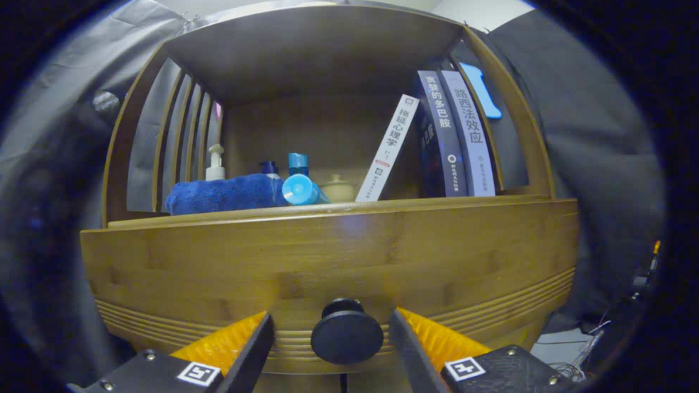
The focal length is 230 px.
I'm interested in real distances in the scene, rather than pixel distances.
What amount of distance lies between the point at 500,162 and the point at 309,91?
499 millimetres

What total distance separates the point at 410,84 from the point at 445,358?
66.8 centimetres

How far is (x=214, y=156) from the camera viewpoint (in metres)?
0.445

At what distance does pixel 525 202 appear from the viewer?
7.47 inches

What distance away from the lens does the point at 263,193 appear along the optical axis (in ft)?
1.037

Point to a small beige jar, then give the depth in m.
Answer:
[337, 188], 0.448 m

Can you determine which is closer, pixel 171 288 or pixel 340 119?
pixel 171 288

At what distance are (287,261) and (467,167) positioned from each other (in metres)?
0.294

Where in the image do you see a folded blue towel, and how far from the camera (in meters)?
(224,194), 0.281 meters

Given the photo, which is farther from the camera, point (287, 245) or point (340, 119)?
point (340, 119)

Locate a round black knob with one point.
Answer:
(347,337)

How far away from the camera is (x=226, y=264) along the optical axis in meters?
0.148

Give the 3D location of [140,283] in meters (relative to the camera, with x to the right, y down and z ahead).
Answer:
(-0.193, 0.083, 0.133)

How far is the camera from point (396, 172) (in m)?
0.567

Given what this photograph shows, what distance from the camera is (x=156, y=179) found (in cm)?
27.3

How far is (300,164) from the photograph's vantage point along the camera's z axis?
18.41 inches

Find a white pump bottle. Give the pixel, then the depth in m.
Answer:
(215,163), 0.446 m

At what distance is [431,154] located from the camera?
392 mm

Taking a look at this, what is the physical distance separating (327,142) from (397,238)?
457mm

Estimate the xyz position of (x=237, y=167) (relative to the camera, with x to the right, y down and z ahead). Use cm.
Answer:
(-27.5, -9.2, 53.1)

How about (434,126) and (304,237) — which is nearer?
(304,237)
